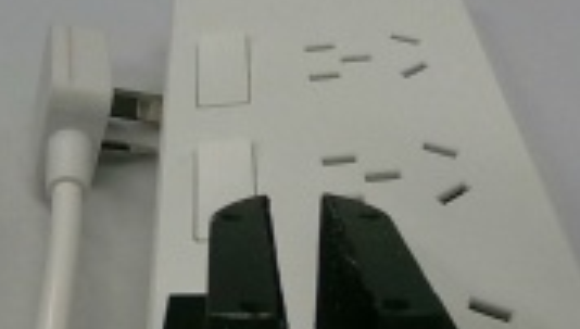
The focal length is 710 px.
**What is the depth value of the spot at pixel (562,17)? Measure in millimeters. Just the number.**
242

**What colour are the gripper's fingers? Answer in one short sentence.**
The gripper's fingers are black.

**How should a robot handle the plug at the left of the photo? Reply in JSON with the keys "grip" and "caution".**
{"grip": "Hold the plug by its plastic body, not by the cord.", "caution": "Keep clear of the metal prongs and do not pull or bend them."}

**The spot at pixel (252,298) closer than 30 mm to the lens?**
nope

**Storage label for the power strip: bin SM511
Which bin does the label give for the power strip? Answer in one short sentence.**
The power strip goes in bin SM511.

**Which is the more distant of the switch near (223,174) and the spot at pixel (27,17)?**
spot at pixel (27,17)

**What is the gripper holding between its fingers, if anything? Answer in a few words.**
Nothing between the fingers

